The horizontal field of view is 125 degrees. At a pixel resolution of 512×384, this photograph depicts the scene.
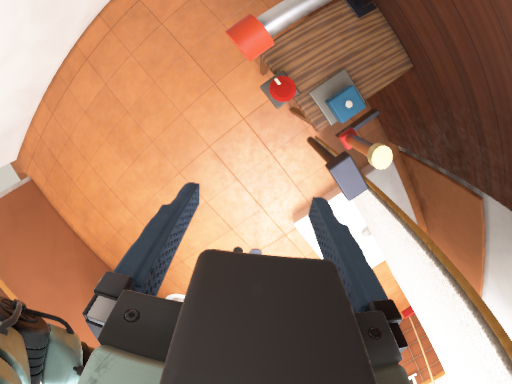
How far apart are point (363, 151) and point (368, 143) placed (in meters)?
0.024

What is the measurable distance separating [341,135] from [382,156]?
0.681ft

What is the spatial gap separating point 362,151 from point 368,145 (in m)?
0.029

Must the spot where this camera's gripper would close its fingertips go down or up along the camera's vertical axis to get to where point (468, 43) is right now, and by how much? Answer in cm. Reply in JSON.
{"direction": "up", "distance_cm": 44.3}

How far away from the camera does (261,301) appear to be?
37mm

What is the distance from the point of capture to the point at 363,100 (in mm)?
807

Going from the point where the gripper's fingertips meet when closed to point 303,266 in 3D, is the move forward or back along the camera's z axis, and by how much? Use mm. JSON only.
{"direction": "back", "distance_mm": 121}

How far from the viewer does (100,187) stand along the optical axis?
1862 millimetres

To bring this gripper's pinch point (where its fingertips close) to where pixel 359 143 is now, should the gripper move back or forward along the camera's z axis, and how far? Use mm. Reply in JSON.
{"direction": "forward", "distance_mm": 386}

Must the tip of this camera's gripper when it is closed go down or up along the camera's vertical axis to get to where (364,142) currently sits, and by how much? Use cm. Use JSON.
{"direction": "up", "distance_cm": 13.0}

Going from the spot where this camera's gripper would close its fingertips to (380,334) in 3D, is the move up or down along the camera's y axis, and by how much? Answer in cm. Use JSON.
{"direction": "down", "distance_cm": 3.5}

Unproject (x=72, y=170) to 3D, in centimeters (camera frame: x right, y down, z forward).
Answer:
(-178.4, -20.9, 179.3)

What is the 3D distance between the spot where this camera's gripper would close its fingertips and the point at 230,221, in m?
1.835

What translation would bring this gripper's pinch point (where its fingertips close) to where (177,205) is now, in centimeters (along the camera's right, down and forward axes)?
(-4.4, 0.2, -4.0)

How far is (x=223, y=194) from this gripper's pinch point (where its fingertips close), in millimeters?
1725

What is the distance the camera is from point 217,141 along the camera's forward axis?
5.580 feet

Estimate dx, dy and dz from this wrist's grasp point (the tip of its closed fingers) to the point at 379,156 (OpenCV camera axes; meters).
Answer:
(0.272, -0.084, 0.295)

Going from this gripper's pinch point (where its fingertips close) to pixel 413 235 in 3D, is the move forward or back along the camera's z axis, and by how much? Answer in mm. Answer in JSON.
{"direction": "forward", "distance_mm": 310}

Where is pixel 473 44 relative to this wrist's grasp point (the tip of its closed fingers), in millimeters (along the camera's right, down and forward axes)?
(629, -432, 200)

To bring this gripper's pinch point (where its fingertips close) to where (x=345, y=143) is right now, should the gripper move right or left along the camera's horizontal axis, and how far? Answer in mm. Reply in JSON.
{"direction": "right", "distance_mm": 267}
